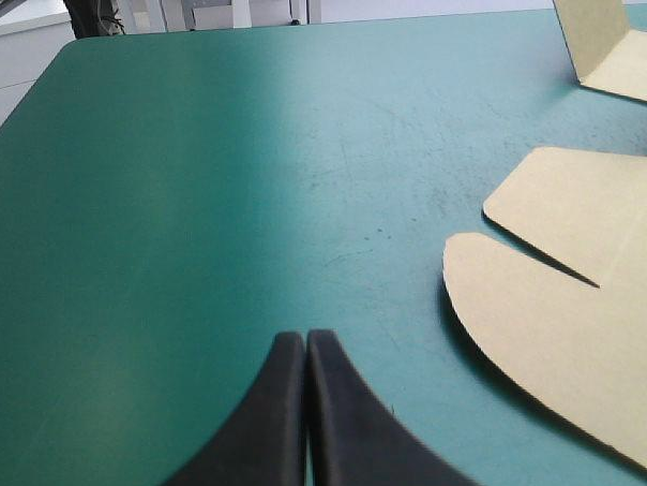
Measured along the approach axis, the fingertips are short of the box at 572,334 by 0.175 m.
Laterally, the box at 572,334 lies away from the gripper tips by 0.163 m to the right.
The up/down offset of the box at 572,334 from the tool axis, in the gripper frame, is 0.099 m down.
